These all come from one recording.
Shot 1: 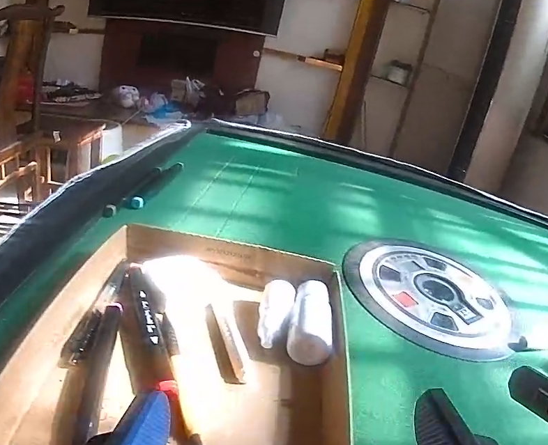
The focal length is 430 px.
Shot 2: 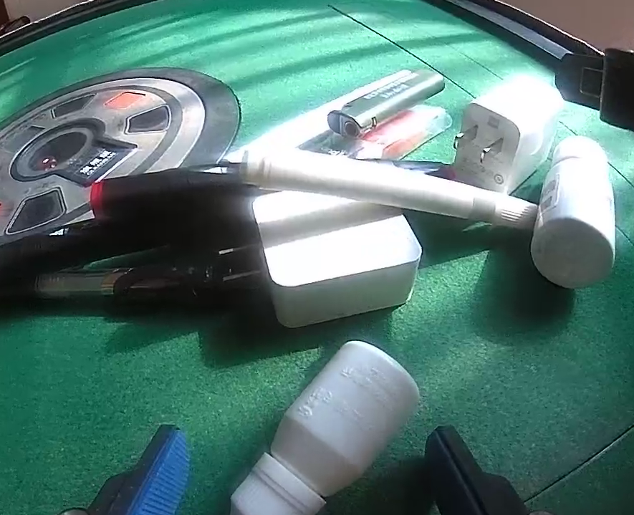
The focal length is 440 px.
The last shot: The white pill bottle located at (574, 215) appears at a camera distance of 139 millimeters.
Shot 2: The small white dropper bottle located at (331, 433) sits 101 millimeters from the camera.
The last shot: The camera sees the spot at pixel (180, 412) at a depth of 127 millimeters.
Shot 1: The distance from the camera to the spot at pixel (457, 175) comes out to 2231 millimeters.
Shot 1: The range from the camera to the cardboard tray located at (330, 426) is 253 millimeters.
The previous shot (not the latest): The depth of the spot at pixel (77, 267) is 373 millimeters.
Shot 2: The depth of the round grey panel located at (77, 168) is 220 millimeters.
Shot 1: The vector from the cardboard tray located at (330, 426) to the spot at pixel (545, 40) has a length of 2373 millimeters.
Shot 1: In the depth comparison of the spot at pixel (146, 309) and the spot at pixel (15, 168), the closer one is the spot at pixel (146, 309).
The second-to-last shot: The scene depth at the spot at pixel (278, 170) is 710 millimeters.
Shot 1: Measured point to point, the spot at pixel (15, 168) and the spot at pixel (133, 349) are 1451 millimeters apart.
